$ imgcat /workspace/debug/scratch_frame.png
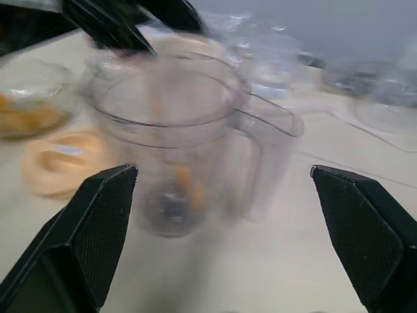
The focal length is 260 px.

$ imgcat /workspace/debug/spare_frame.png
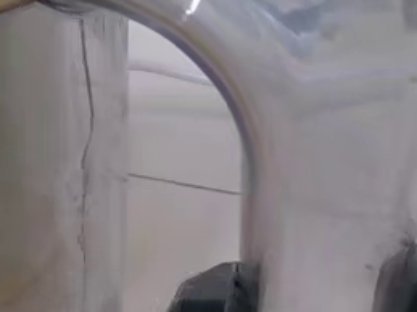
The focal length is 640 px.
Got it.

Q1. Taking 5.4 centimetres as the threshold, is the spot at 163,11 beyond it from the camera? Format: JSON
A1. {"result": true}

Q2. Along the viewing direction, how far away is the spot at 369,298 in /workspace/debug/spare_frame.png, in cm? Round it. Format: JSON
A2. {"result_cm": 9}

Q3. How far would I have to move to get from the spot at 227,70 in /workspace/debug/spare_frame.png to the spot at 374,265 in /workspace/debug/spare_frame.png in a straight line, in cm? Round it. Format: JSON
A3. {"result_cm": 3}

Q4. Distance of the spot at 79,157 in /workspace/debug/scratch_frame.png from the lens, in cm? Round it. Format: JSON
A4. {"result_cm": 34}

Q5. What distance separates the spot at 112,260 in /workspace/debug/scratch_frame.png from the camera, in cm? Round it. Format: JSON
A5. {"result_cm": 7}

